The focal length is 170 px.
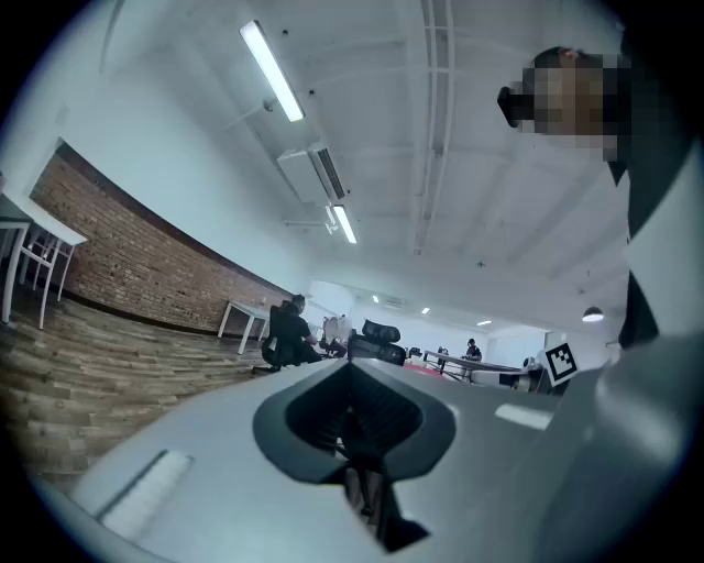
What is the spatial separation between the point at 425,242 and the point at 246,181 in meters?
3.750

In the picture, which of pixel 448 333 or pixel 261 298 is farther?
pixel 448 333

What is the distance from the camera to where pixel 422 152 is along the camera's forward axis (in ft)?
5.785

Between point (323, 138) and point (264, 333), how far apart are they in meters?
3.933

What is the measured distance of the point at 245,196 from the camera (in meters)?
2.386

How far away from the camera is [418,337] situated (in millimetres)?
4539

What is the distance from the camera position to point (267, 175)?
2.547 meters

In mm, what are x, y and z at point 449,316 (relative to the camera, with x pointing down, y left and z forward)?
(1018, -2994, 4361)

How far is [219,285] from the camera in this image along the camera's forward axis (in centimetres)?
242.0

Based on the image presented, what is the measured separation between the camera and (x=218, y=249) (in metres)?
2.213

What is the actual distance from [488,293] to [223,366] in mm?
5448

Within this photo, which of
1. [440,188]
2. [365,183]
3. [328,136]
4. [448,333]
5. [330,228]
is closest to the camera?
[328,136]

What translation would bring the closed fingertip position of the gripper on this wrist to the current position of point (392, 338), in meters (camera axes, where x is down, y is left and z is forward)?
(0.434, -0.380, 1.247)

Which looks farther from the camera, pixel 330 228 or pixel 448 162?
pixel 330 228

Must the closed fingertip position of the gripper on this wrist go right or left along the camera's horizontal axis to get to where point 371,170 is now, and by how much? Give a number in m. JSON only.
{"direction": "right", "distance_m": 0.383}

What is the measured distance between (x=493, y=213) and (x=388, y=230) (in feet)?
7.106

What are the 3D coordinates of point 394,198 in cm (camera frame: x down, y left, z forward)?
(-151.5, -86.6, 278.7)

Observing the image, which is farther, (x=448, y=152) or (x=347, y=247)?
(x=347, y=247)

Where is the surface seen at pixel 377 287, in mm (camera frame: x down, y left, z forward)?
(158, -794, 4202)

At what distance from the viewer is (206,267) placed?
7.005ft

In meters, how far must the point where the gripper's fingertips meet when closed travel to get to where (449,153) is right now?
2.789

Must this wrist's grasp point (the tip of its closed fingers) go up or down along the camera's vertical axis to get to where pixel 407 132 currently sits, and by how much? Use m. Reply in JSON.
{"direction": "up", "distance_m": 1.962}

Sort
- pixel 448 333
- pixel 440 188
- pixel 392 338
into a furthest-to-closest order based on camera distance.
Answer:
pixel 448 333
pixel 440 188
pixel 392 338

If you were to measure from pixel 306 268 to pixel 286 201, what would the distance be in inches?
74.42

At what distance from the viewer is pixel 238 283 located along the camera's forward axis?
2.761m

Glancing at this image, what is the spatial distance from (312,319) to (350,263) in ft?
6.490

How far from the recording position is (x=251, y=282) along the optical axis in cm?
303.4
